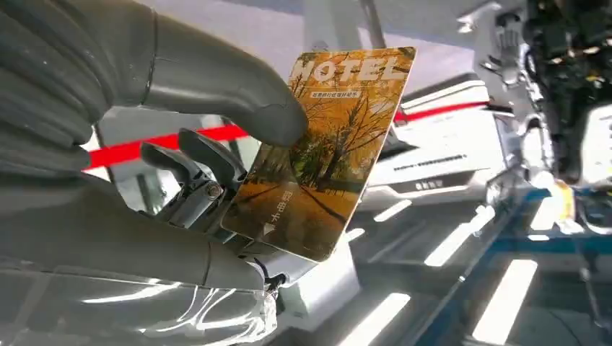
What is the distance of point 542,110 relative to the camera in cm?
159.4
